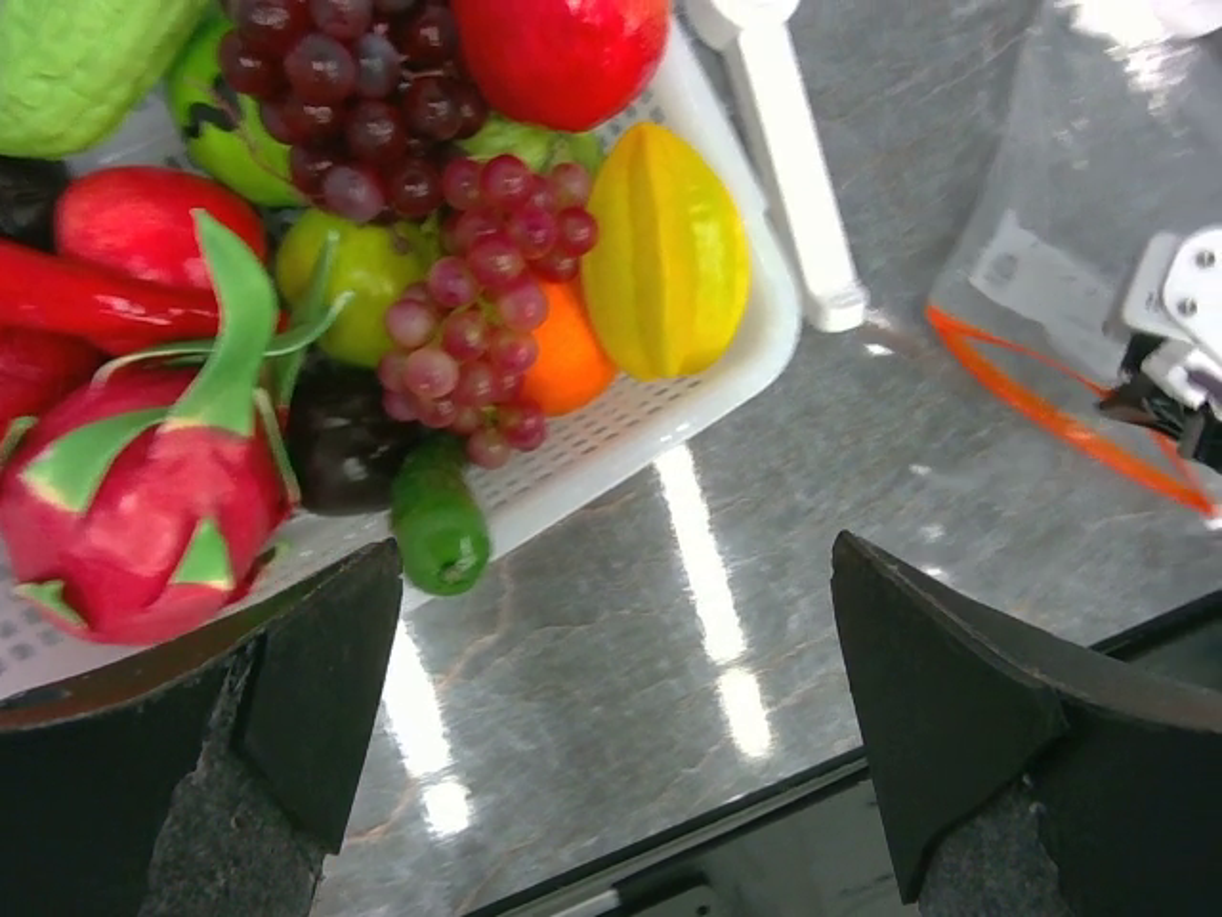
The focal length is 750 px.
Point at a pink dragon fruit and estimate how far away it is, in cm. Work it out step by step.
Location: (146, 495)
Opposite edges: (48, 612), (270, 341)
Size in the image = √((270 − 48)² + (612 − 341)²) = 350 px
Real size ≈ 11.8 cm
Depth = focal length × real size ÷ size in the image = 750 × 11.8 ÷ 350 = 25.3 cm
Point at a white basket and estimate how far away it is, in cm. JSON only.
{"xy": [608, 440], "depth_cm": 29.9}
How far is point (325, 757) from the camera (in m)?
0.111
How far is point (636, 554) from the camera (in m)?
0.400
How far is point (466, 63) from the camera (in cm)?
25.4
